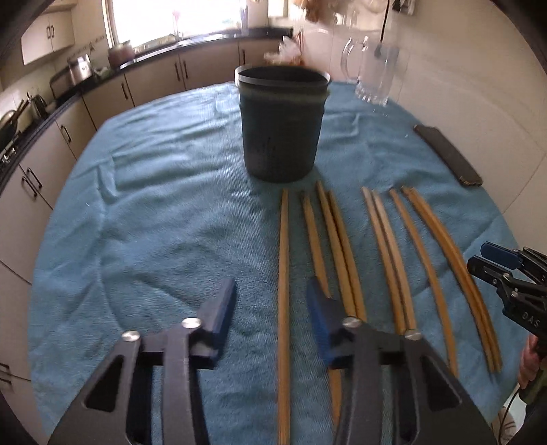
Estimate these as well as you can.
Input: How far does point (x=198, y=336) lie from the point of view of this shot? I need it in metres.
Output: 0.072
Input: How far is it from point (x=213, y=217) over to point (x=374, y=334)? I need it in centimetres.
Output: 15.5
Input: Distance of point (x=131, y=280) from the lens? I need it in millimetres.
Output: 144
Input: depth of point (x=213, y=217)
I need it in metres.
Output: 0.181
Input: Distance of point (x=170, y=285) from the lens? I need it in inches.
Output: 5.7
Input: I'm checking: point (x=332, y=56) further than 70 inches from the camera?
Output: Nope
